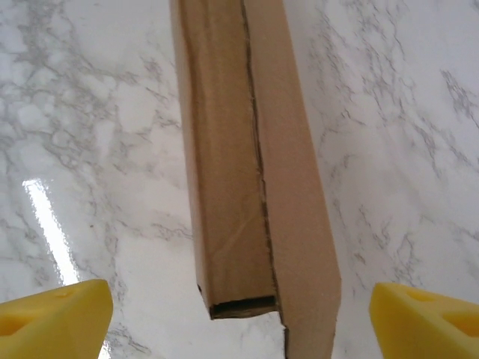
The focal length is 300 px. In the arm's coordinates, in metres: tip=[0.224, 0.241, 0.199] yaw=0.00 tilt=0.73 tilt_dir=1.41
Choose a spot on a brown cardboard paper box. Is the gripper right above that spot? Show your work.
Brown cardboard paper box: pixel (257, 114)
Where the gripper would land: (232, 290)
Offset right in the picture: about 0.010 m
Offset up in the picture: about 0.078 m
Picture right, in the arm's axes = (cos(yaw), sin(yaw)) = (cos(0.00), sin(0.00)) = (1.000, 0.000)
Picture up, in the arm's axes = (-sin(yaw), cos(yaw)) = (0.000, 1.000)
Move = offset right * picture right + offset up * picture up = 0.010 * (1.000, 0.000) + 0.078 * (0.000, 1.000) = (0.010, 0.078) m
Target = tip + move = (0.224, 0.241) + (0.010, 0.078) = (0.234, 0.319) m
Length of the move = sqrt(0.010^2 + 0.078^2) = 0.079 m
Lined up (within 0.02 m)? 0.079 >= 0.02, so no
